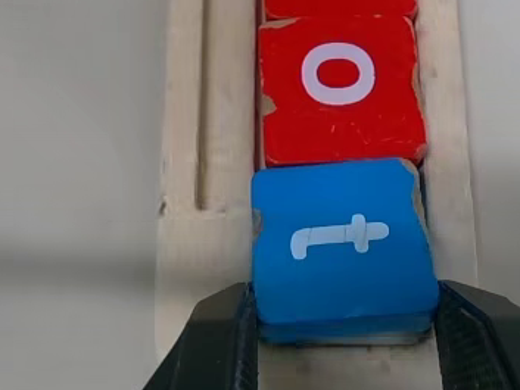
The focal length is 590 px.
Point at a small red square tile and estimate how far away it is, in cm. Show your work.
Pixel: (341, 102)
Opposite edges: (261, 93), (417, 88)
Span in the image = √((417 - 261)² + (93 - 88)²) = 156 px
Physical span ≈ 3.0 cm
Distance = focal length · physical span / span in the image = 590 · 3.0 / 156 = 11.3 cm
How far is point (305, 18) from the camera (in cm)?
11.5
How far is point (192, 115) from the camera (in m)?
0.12
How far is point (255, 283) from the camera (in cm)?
9.2
